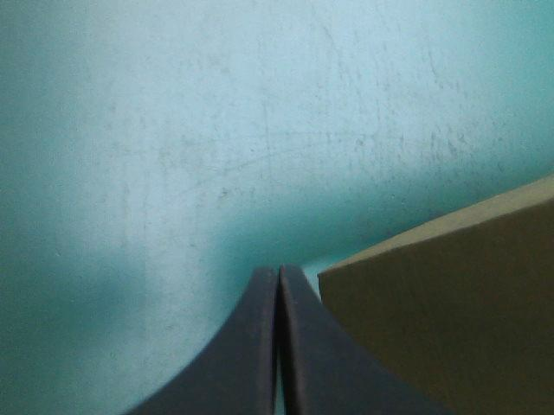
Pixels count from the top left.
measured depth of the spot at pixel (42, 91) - 233mm
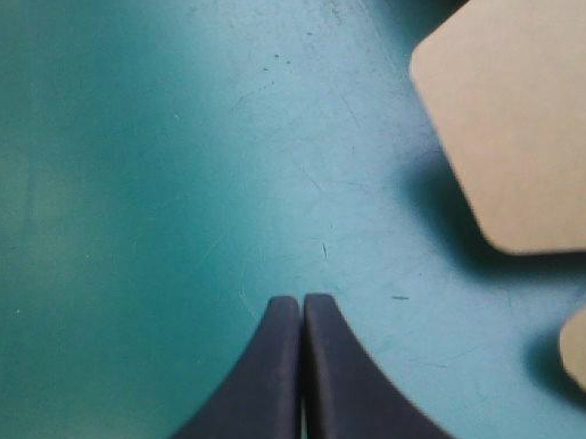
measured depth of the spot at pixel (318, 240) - 336mm
